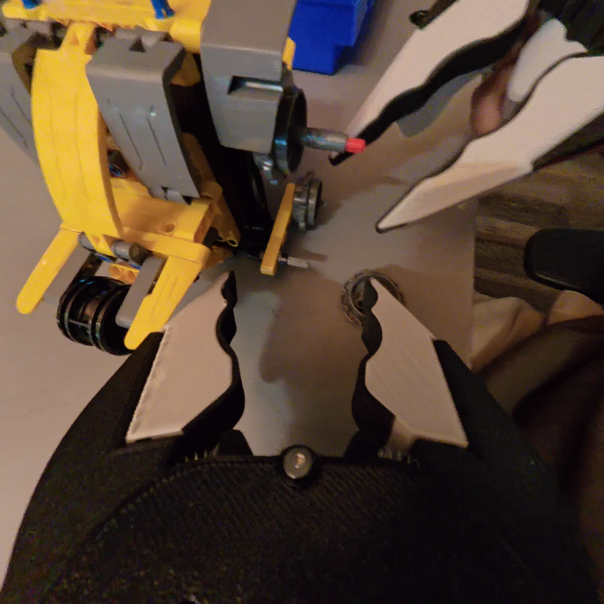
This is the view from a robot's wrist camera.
**Is the surface at (523, 228) nearer to the camera than the grey table at pixel (294, 375), or the other way round?**
The grey table at pixel (294, 375), I think.

**Is the surface at (71, 257) nearer to the camera than the loose black gear at pixel (353, 300), or the other way round?**
The surface at (71, 257), I think.

**Is the surface at (309, 15) nearer to the camera than the surface at (341, 397), or the other way round?**
The surface at (341, 397), I think.

**Length of the straight line joining the surface at (341, 397) and the surface at (523, 228)? A rough figure will do.**
Close to 51 inches.

**depth of the surface at (442, 144)
A rough figure will do.**
Around 9 inches.

**distance from camera to the surface at (401, 162)? A rough figure will do.**
About 8 inches from the camera.

